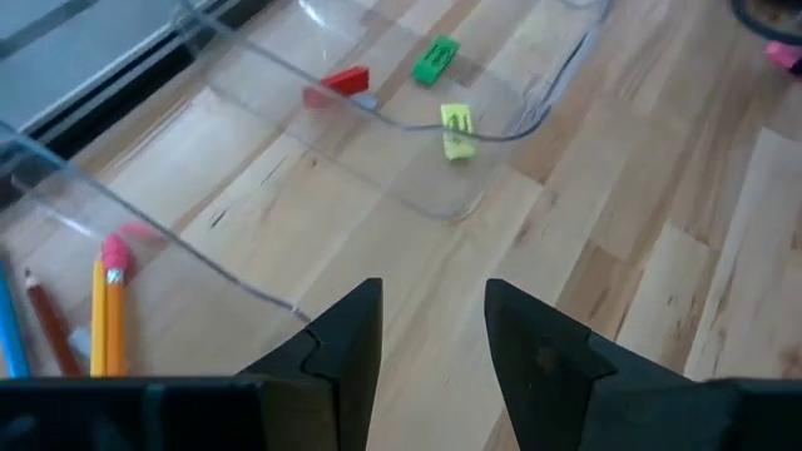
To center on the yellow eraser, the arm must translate right.
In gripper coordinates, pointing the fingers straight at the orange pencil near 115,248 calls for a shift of 7.1 inches left and 1.4 inches down.
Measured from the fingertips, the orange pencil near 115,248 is 8.7 inches away.
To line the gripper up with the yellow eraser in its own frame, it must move 1.3 inches up.
